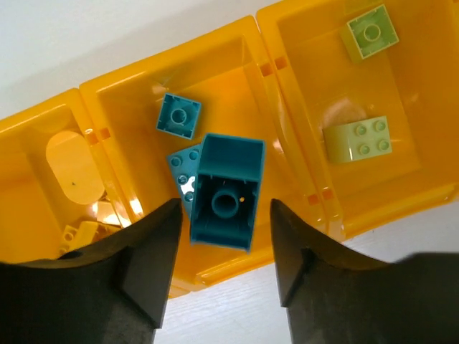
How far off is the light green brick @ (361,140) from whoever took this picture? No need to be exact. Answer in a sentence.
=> The light green brick @ (361,140) sits about 23 cm away.
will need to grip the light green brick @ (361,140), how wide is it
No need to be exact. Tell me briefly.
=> 3 cm wide.
